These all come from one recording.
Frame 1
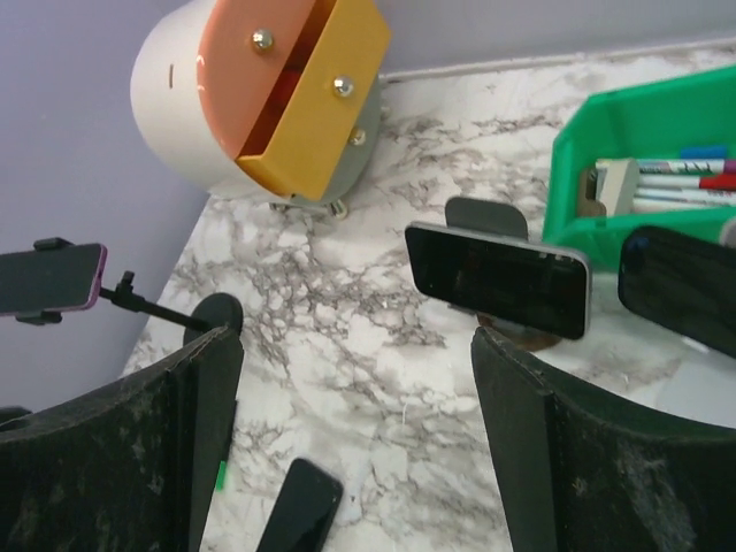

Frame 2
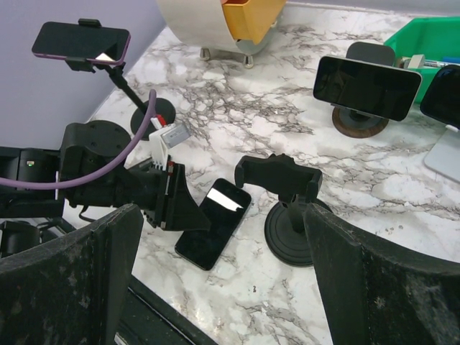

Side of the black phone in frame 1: right.
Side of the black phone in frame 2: left.
